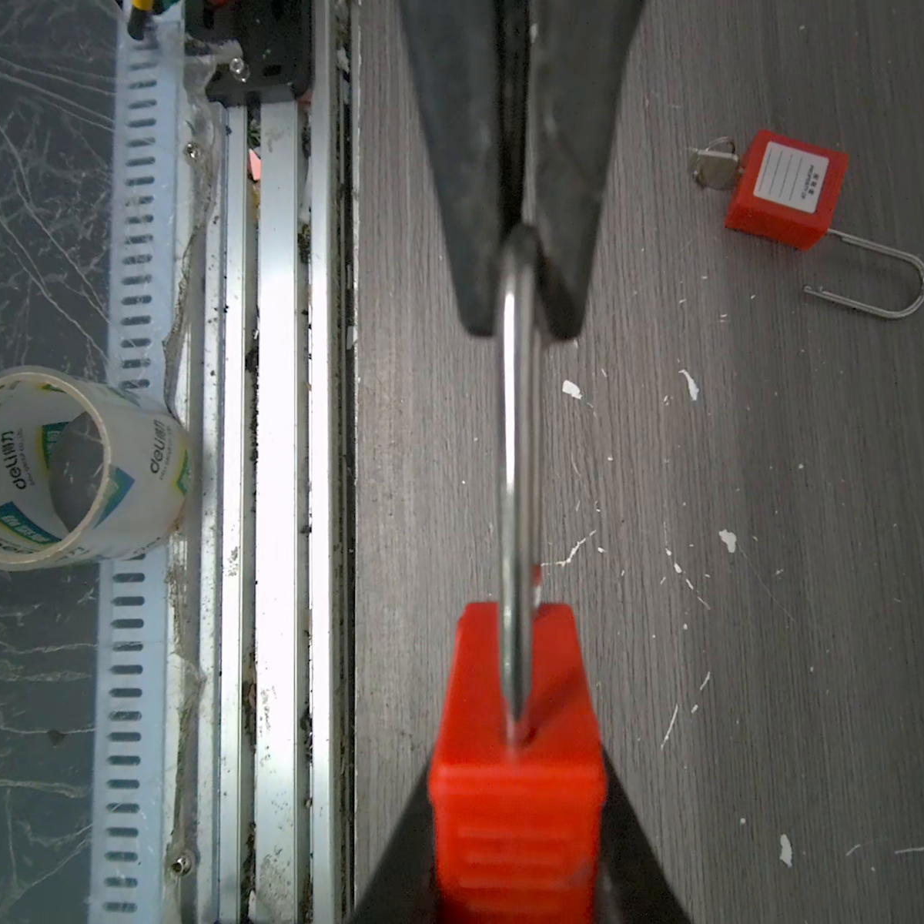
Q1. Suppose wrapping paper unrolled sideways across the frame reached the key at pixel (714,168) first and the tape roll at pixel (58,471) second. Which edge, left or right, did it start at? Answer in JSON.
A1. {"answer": "right"}

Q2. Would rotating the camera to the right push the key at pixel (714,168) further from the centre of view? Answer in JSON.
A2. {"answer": "no"}

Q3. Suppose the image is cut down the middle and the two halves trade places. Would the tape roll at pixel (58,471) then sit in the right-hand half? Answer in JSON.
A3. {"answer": "yes"}

